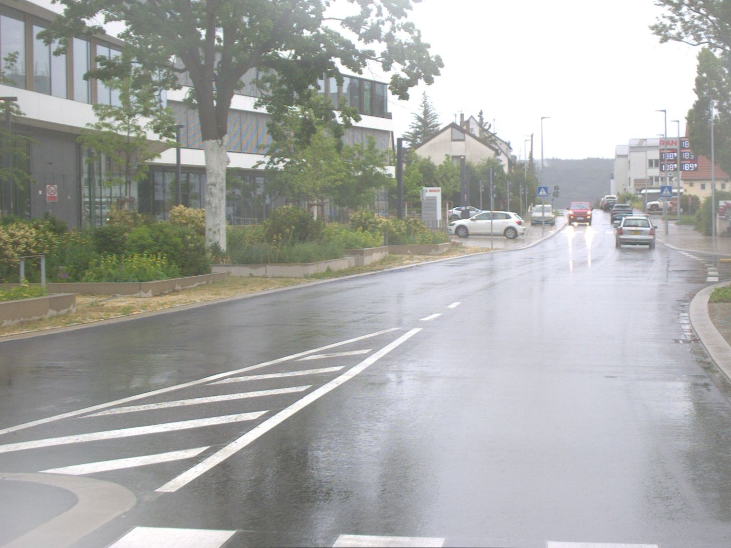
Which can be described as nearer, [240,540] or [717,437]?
[240,540]

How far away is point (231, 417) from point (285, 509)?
11.7 feet

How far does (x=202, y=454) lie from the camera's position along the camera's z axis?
9.56 m

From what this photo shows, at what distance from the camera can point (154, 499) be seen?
26.8 ft

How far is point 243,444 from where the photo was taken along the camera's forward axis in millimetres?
10109

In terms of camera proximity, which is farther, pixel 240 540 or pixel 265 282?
pixel 265 282

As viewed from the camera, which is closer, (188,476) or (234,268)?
(188,476)

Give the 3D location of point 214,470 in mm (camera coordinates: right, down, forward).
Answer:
(-874, 1136, 9113)

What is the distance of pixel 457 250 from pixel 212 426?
138 feet

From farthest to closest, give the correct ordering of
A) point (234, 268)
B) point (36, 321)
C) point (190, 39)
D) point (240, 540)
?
1. point (190, 39)
2. point (234, 268)
3. point (36, 321)
4. point (240, 540)

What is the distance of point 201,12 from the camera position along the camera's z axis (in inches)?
1460

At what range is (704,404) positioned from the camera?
1180 cm

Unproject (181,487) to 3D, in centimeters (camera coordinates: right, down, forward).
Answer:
(-100, 116, 857)

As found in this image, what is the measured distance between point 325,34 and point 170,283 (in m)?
15.2

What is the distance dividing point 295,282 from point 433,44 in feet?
40.7

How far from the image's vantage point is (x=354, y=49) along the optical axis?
1575 inches

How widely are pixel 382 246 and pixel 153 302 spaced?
73.7 feet

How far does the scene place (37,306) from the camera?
2123 centimetres

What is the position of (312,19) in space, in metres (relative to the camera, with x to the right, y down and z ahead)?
(-1.33, -6.32, 39.19)

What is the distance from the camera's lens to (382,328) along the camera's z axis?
19.7 metres

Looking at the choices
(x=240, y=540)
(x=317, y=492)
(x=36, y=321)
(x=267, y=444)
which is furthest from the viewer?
(x=36, y=321)

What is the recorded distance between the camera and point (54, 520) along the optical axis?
7460 millimetres

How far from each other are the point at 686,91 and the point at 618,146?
2.16 feet
